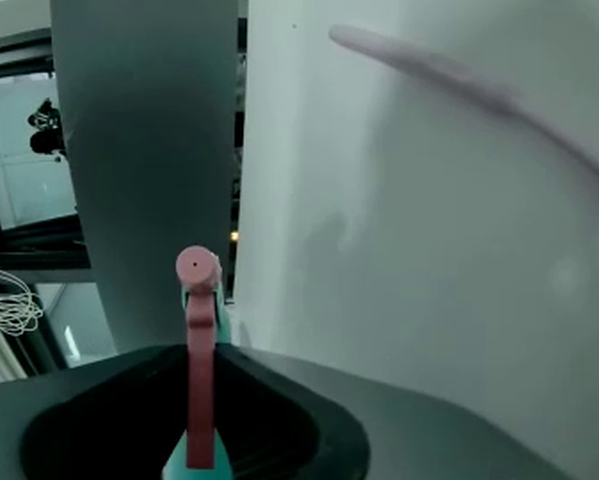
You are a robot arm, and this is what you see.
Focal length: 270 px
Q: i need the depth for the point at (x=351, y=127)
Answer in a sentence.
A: The photo places the point at (x=351, y=127) at a depth of 16.2 cm.
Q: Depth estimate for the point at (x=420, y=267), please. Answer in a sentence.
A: The depth of the point at (x=420, y=267) is 13.0 cm.
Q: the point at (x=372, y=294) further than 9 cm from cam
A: yes
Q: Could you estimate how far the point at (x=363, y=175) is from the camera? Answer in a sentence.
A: Along the camera's viewing axis, the point at (x=363, y=175) is 16.0 cm out.
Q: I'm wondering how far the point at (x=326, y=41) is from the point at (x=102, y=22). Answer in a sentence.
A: From the point at (x=102, y=22) to the point at (x=326, y=41) it is 26.6 cm.
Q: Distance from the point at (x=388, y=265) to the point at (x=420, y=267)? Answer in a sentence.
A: The segment joining the point at (x=420, y=267) and the point at (x=388, y=265) has a length of 2.2 cm.
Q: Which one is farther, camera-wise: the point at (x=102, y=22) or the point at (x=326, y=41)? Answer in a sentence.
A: Comparing how far the point at (x=102, y=22) and the point at (x=326, y=41) are from the camera, the farther is the point at (x=102, y=22).
